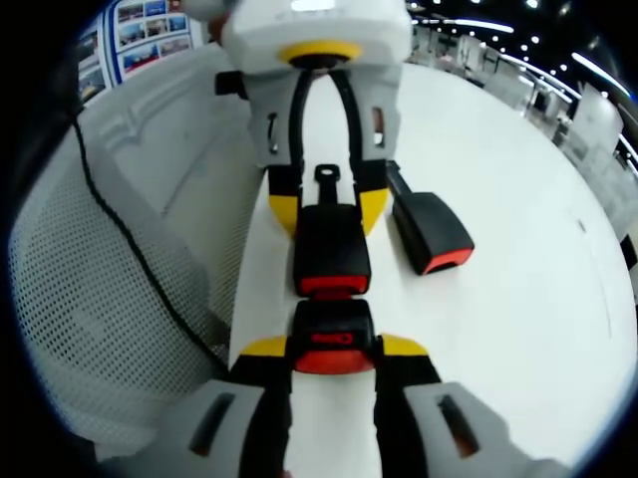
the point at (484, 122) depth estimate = 384 millimeters
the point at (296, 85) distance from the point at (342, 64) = 29 millimeters
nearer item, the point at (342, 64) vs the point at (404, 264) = the point at (342, 64)
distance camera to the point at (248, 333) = 137 millimeters
